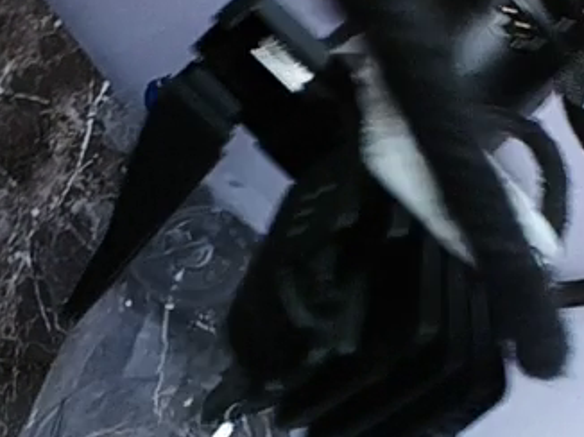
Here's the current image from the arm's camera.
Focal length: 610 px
<question>what is distance of pixel (325, 269) to the camera
In metres, please. Tell me briefly.</question>
<answer>Estimated at 0.068 m.</answer>
<question>what is distance of pixel (52, 25) to the camera
In metres, please. Tell me briefly.</question>
<answer>Estimated at 0.545 m.</answer>
<question>what is distance of pixel (77, 144) to the camera
In metres, please. Tell me briefly.</question>
<answer>Estimated at 0.551 m.</answer>
<question>what is distance of pixel (541, 411) to the camera
In metres, please. Tell me briefly.</question>
<answer>Estimated at 0.734 m.</answer>
<question>what is distance of pixel (398, 360) to the camera
In metres, please. Tell me briefly.</question>
<answer>Estimated at 0.061 m.</answer>
